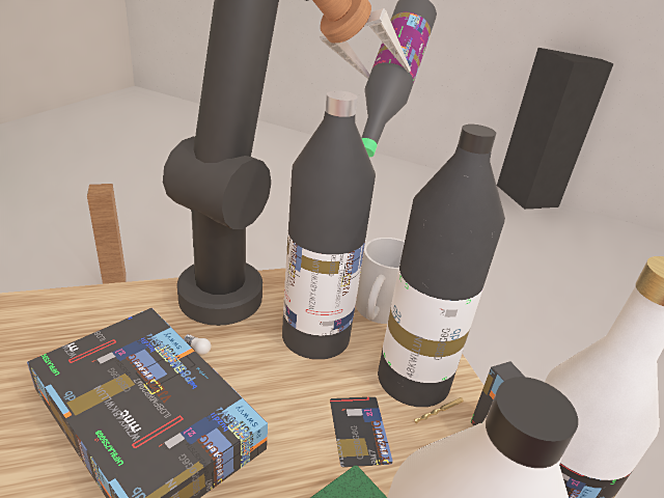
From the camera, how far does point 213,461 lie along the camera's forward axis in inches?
18.11

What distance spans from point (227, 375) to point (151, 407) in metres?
0.112

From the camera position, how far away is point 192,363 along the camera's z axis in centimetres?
55.2

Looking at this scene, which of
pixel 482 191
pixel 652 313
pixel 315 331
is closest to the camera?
pixel 652 313

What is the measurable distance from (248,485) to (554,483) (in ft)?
1.172

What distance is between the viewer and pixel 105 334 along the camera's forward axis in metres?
0.575

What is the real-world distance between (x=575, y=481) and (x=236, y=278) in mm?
436

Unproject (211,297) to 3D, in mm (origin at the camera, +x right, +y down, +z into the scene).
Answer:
(-153, 61, 657)

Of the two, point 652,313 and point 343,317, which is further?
point 343,317

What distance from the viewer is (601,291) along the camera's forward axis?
2.452 m

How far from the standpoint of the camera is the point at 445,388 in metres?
0.583

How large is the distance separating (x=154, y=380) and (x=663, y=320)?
44.7 centimetres

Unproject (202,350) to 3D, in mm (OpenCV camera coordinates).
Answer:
(-152, 119, 609)

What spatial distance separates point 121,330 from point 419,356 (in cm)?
33.1

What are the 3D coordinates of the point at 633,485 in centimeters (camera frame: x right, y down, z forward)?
(92.4, 72.3, 158.7)

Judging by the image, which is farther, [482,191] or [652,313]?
[482,191]

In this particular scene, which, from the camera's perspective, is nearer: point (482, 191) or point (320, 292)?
point (482, 191)

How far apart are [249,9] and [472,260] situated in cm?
33.0

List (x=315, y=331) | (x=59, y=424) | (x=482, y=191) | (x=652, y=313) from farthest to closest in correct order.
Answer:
(x=315, y=331)
(x=59, y=424)
(x=482, y=191)
(x=652, y=313)

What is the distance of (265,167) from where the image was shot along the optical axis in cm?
60.1

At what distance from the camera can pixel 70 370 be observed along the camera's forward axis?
20.76 inches

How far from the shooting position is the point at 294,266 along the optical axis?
1.888ft

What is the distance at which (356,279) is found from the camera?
1.945ft
